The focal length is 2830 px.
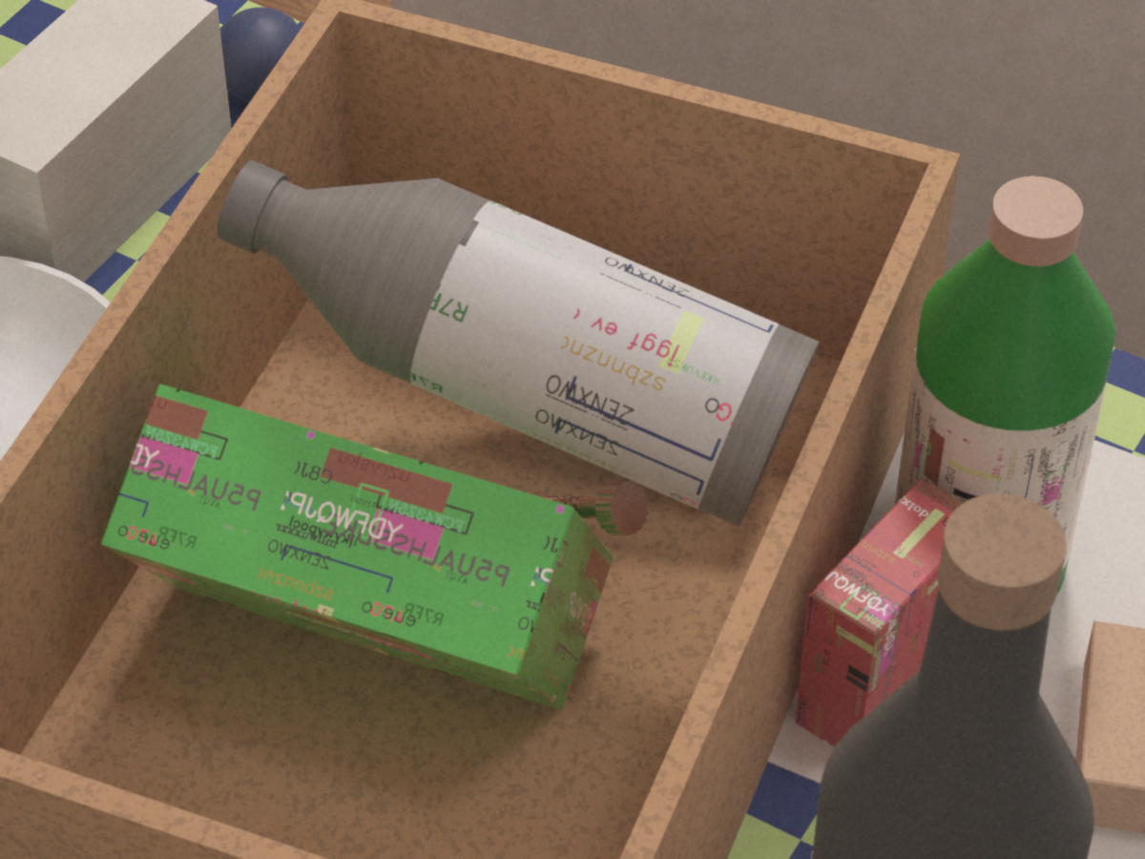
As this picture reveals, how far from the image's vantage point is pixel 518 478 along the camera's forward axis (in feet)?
3.629

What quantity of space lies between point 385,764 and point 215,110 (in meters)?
0.340

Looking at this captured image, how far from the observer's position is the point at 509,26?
65.69 inches

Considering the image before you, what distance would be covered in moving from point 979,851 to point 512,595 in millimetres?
250

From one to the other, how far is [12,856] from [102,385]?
0.178 metres

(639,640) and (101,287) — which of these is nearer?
(639,640)

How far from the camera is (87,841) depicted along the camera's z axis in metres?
0.878

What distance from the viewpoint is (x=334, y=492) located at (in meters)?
0.976

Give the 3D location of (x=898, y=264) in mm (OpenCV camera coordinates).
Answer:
(117, -59, 1020)

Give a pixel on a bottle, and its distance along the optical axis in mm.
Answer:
[536, 329], 948 mm

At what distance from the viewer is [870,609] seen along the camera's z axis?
0.970m

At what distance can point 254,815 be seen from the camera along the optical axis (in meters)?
1.000

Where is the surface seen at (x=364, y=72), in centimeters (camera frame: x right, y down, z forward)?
(-8.3, -14.3, 113.3)

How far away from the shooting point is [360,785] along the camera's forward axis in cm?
100.9

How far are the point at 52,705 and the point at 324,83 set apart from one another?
27.0cm

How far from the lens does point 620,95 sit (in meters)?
1.090

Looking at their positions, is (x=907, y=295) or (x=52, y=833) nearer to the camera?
(x=52, y=833)

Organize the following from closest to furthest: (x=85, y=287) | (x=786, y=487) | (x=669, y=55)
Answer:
1. (x=786, y=487)
2. (x=85, y=287)
3. (x=669, y=55)
